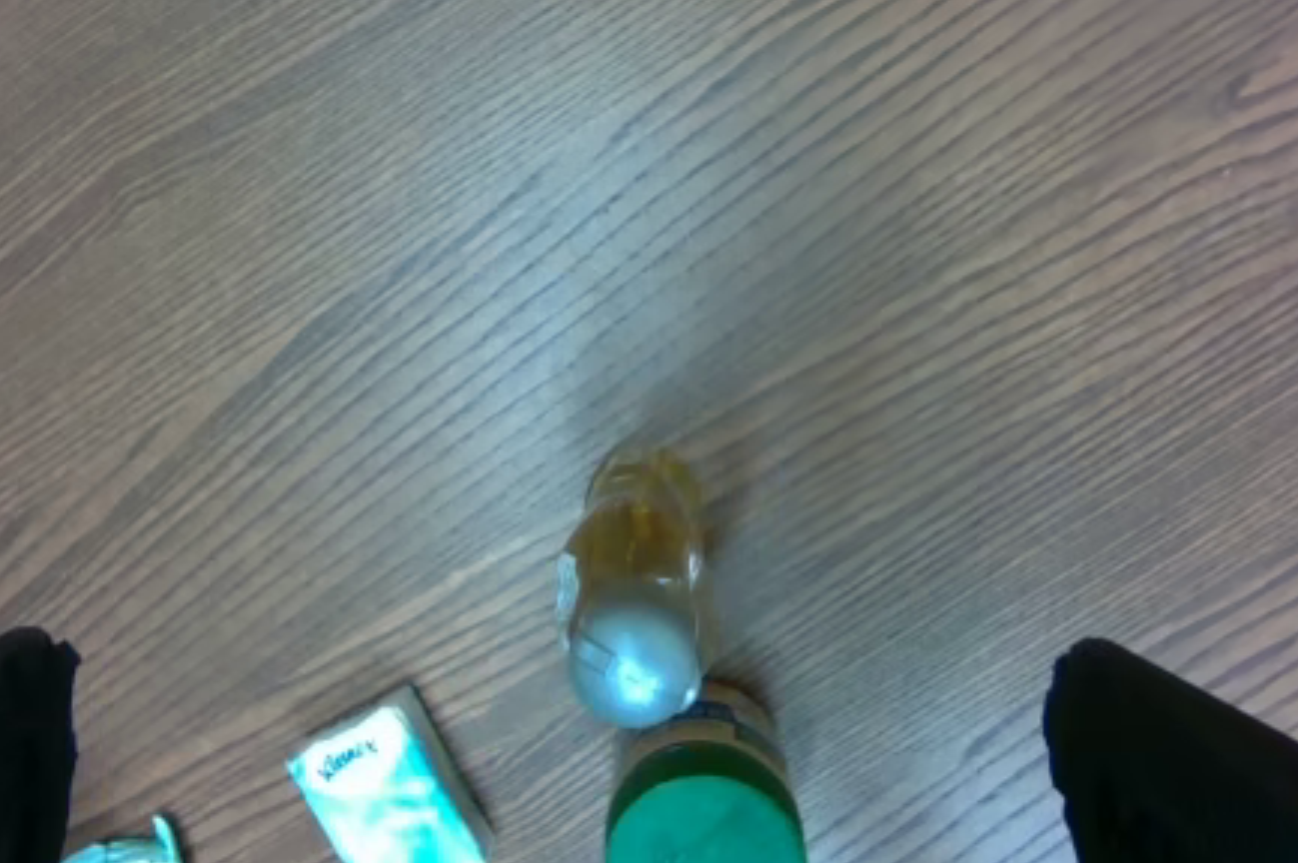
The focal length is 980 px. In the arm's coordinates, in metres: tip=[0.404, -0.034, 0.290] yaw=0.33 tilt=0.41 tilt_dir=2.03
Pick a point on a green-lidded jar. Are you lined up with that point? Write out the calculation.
Green-lidded jar: pixel (702, 816)
Going straight down, the gripper lands at: (632, 401)
Gap right in the image ~ 0.024 m
Gap up in the image ~ -0.124 m
Image right, in the arm's axes = (cos(yaw), sin(yaw)) = (cos(0.33), sin(0.33)) = (0.946, 0.324)
Image up, in the arm's axes = (-sin(yaw), cos(yaw)) = (-0.324, 0.946)
Move = gap right * image right + gap up * image up = 0.024 * (0.946, 0.324) + (-0.124) * (-0.324, 0.946) = (0.063, -0.110) m
Target = tip + move = (0.404, -0.034) + (0.063, -0.110) = (0.467, -0.144) m
Distance to move = sqrt(0.063**2 + (-0.110)**2) = 0.127 m
Lined up (within 0.02 m)? 0.127 >= 0.02, so no
